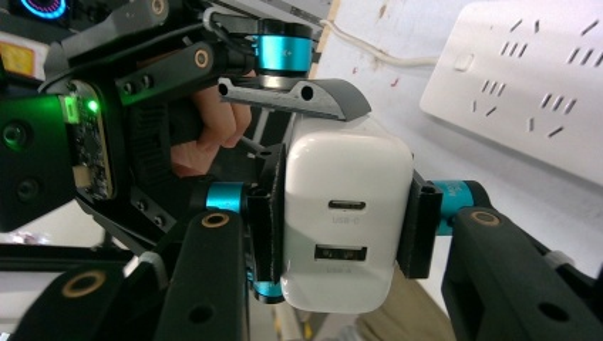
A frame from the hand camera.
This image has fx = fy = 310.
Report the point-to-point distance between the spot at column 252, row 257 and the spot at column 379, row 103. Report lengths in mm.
305 mm.
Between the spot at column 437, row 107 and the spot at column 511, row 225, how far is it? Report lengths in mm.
190 mm.
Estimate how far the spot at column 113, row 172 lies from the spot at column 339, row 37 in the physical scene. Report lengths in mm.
437 mm.
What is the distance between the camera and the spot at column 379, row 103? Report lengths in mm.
358 mm.
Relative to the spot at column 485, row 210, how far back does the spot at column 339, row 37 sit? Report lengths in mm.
406 mm.
